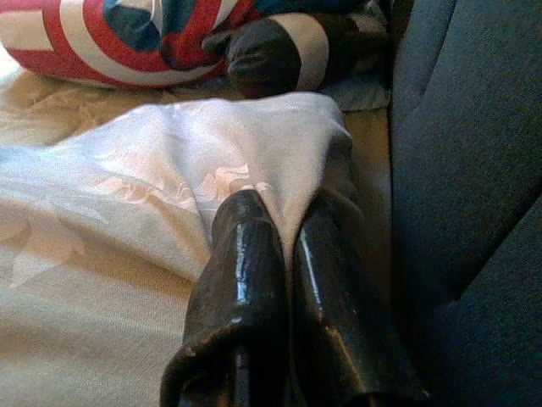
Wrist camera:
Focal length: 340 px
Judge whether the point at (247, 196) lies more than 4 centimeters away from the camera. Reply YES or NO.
YES
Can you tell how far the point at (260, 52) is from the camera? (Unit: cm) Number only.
55.7
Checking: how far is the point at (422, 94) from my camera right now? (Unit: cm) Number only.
38.0
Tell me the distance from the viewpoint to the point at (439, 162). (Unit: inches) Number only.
10.6
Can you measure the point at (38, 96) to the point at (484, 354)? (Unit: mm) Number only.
937
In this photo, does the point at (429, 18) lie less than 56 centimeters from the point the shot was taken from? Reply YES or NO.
YES
